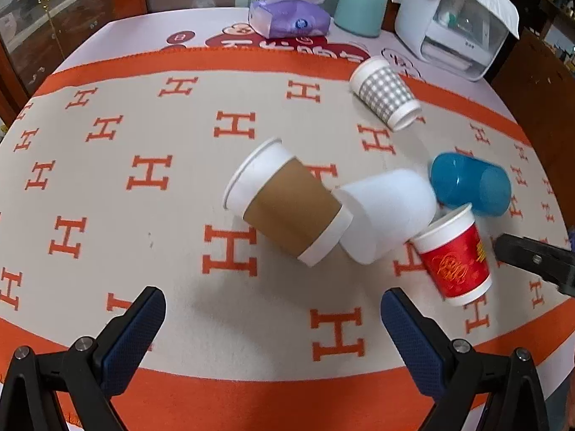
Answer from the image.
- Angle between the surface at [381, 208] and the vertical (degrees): 79
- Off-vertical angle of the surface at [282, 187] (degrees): 65
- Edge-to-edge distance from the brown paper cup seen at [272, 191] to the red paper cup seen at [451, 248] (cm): 7.0
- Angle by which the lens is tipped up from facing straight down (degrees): 28
